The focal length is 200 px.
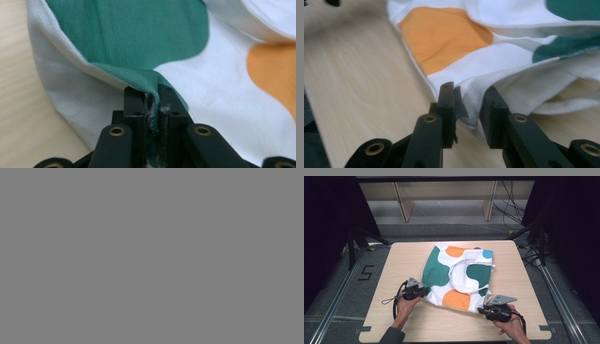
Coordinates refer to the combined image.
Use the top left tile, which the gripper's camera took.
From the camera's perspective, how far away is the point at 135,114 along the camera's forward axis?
0.078m

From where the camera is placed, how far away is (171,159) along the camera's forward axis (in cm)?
7.9

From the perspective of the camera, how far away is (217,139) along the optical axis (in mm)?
68

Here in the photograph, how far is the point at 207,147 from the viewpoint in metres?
0.064

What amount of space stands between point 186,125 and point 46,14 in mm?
80

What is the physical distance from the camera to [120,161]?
5.6cm

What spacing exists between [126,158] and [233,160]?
3.1 cm

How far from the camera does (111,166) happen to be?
0.179ft

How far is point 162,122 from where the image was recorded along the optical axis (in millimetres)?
80

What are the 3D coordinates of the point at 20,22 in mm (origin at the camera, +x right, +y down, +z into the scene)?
(-131, -63, 188)

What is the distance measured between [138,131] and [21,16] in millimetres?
194

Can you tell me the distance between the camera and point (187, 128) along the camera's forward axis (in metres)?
0.072

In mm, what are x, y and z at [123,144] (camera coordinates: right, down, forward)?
(-8, 20, 63)
